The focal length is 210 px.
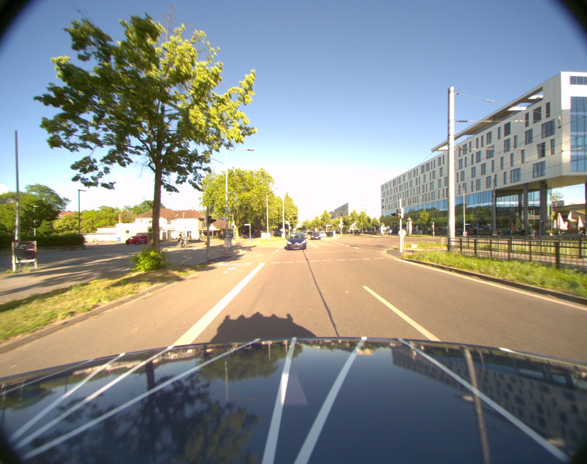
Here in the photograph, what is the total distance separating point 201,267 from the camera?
429 inches

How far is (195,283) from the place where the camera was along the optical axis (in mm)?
7541

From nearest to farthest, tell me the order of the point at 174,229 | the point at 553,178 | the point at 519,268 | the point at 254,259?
the point at 519,268, the point at 254,259, the point at 553,178, the point at 174,229

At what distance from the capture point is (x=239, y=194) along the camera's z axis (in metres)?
39.6

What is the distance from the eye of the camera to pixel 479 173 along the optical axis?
51.5 metres

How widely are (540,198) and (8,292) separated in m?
66.9

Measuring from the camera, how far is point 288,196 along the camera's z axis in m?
55.2

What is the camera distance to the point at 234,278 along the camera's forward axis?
8040 millimetres

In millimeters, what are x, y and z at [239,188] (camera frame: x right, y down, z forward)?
(-10827, -8929, 40075)

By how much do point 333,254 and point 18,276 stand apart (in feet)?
49.2

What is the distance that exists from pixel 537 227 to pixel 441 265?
2102 inches

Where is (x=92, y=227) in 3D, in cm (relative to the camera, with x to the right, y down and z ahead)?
(-7517, -248, 7670)

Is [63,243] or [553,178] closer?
[63,243]

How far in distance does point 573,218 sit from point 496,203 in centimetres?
2802

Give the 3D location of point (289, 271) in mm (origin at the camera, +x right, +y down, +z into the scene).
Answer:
(-233, 1587, 8742)

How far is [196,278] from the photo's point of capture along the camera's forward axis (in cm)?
822

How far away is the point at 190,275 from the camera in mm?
8509

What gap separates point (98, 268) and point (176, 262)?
3.45 metres

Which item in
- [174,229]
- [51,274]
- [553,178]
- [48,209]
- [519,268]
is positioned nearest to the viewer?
[519,268]

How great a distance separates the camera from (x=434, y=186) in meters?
68.6

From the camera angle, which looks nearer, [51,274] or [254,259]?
[51,274]

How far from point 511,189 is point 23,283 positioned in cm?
7311

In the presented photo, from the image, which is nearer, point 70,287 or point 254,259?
point 70,287
